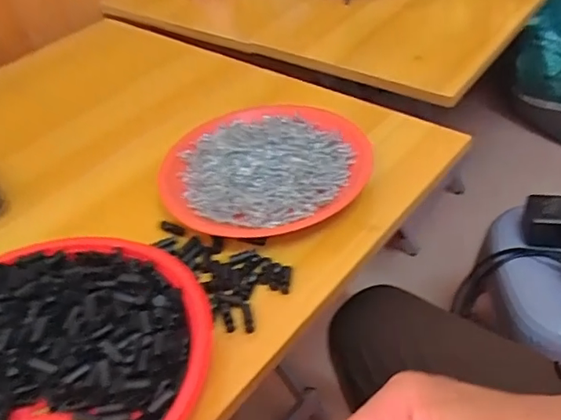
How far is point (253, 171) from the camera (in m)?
0.510
